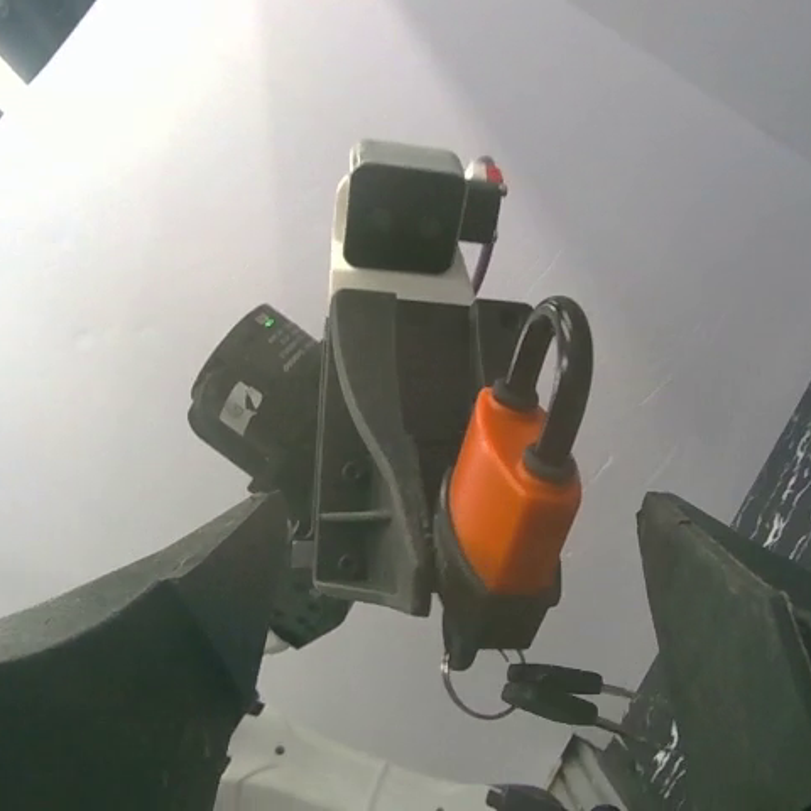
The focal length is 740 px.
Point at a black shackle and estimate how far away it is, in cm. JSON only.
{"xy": [558, 321], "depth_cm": 14.4}
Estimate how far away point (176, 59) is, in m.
0.843
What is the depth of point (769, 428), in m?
0.829
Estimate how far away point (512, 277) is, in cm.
86.3
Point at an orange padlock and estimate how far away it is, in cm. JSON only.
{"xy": [514, 480], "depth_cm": 14.3}
